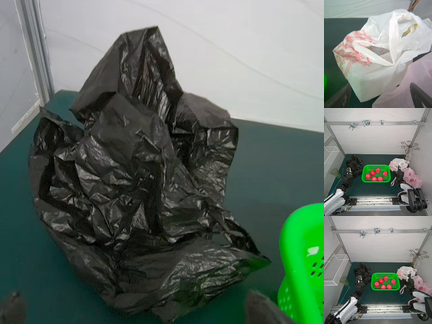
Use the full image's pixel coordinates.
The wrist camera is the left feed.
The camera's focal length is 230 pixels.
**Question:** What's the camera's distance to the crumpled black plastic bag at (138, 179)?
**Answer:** 247 mm.

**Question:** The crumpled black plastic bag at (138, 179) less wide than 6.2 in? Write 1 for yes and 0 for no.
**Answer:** 0

